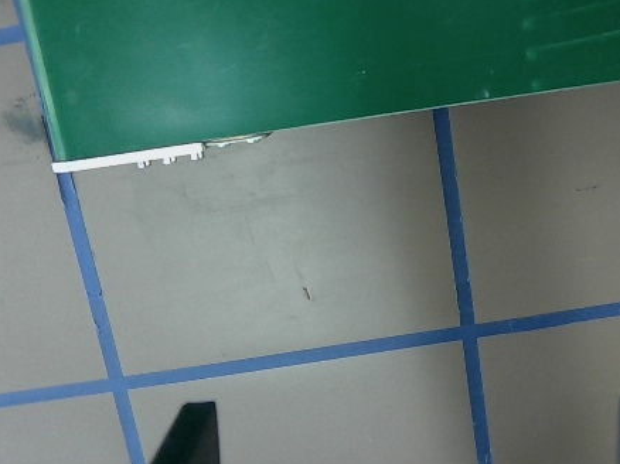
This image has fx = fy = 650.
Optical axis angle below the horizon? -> 73 deg
